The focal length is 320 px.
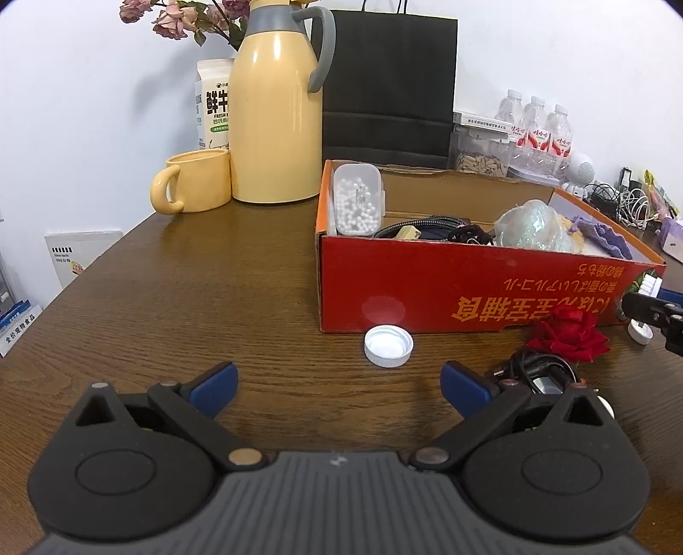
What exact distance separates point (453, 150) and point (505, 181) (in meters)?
0.190

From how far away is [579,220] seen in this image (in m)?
0.222

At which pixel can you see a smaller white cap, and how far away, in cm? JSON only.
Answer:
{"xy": [389, 345], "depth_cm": 19.1}

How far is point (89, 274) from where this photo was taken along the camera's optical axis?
0.270 m

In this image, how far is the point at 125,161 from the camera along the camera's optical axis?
2.105ft

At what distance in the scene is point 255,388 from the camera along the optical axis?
0.172 metres

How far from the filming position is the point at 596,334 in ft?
0.534

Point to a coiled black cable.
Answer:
(534, 372)

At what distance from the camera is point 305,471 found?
55 millimetres

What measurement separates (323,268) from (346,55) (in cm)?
46.4

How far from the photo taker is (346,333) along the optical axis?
0.214 metres

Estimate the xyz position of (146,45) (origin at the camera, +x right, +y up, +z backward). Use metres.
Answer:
(-0.459, 0.567, -0.485)

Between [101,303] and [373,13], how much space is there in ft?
1.904

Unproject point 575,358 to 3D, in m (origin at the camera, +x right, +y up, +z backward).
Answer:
(0.150, -0.047, -0.160)

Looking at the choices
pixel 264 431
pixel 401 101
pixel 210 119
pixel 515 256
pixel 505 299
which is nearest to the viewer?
pixel 264 431

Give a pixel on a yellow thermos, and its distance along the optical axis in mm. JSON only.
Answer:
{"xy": [278, 107], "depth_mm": 364}

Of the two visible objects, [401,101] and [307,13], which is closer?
[307,13]

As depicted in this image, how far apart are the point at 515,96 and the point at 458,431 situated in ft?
2.306

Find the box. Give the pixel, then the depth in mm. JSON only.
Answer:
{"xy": [470, 299], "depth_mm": 194}

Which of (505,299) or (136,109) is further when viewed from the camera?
(136,109)

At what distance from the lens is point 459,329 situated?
0.211 meters
